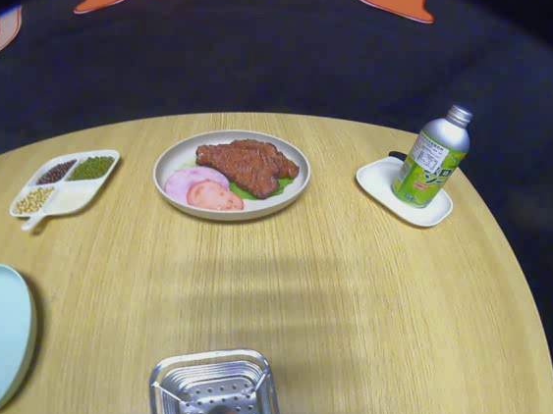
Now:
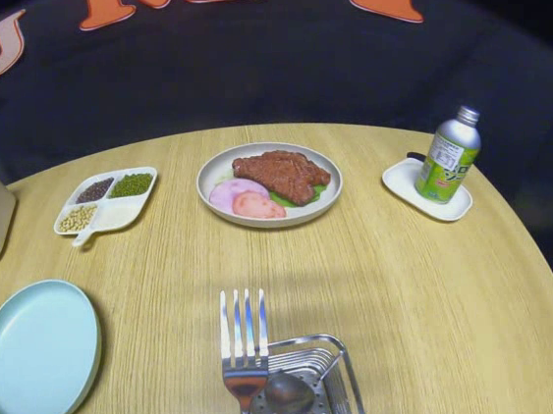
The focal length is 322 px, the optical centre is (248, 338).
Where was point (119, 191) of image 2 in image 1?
[78, 174]
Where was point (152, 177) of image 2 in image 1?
[114, 160]
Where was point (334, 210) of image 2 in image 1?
[297, 206]
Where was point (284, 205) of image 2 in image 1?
[243, 197]
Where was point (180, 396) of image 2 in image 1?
[107, 396]
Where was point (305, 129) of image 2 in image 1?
[284, 120]
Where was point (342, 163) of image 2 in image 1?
[315, 157]
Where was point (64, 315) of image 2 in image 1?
[3, 301]
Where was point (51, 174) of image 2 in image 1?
[21, 153]
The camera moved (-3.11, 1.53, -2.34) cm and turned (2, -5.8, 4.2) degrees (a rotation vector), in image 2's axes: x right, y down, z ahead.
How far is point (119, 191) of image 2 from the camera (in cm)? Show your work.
Match in image 1: (78, 174)
Lens distortion: too large to triangulate
Estimated depth ≈ 44.2 cm
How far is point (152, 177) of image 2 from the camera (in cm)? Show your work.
Match in image 1: (114, 160)
Lens distortion: too large to triangulate
Estimated depth ≈ 45.2 cm
